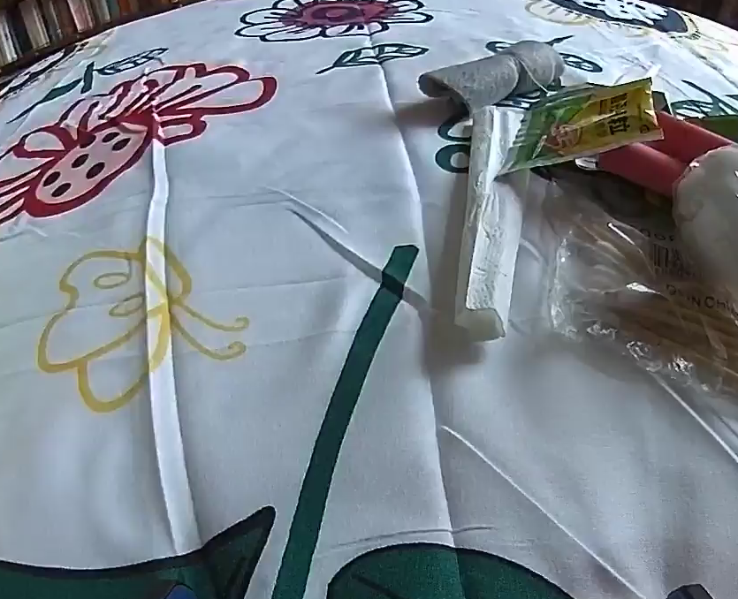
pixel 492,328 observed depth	13.9 cm.
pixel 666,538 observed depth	10.1 cm.
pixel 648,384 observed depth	13.2 cm.
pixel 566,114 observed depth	20.6 cm.
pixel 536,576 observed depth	9.9 cm.
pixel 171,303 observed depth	16.8 cm.
